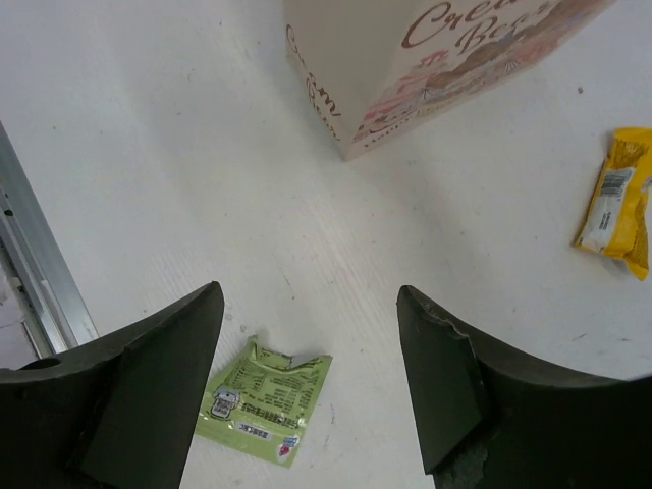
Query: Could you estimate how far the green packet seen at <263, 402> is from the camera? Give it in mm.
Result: 320
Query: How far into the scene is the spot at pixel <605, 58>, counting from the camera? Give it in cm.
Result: 37.6
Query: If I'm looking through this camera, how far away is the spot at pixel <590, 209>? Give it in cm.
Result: 35.6
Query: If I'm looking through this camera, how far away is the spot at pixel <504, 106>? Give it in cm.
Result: 36.4
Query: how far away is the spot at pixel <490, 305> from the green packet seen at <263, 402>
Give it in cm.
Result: 21.0
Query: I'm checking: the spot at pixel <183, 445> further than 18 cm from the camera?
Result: No.
